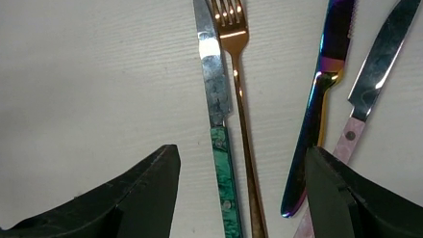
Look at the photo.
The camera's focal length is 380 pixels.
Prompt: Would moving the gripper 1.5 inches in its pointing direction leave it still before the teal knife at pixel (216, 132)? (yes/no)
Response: Yes

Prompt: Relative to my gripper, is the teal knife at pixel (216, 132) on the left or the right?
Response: Confirmed: left.

